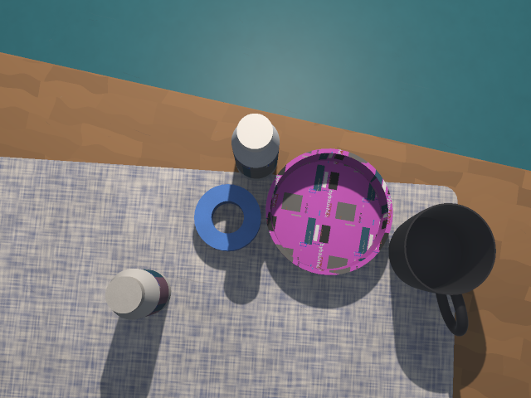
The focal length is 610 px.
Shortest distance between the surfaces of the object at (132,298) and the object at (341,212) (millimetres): 110
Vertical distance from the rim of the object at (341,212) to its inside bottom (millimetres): 29
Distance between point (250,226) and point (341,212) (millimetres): 94
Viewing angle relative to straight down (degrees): 8
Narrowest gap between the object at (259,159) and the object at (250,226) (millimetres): 12
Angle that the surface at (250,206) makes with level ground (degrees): 0
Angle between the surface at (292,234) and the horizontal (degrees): 0
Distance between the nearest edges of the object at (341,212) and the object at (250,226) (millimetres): 5
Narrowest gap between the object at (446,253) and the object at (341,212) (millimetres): 7
